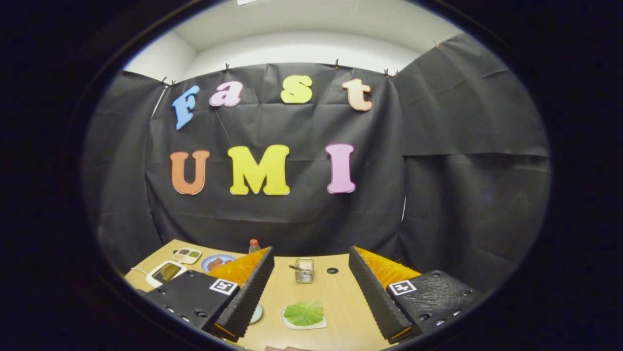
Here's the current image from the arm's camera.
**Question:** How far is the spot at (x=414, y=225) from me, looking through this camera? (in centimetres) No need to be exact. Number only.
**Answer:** 72

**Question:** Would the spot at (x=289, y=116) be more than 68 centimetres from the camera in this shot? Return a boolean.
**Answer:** true

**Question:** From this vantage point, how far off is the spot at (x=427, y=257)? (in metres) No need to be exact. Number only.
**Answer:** 0.56

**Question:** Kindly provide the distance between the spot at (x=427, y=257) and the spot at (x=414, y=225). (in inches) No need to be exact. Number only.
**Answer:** 10

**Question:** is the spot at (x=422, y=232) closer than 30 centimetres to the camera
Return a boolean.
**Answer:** false

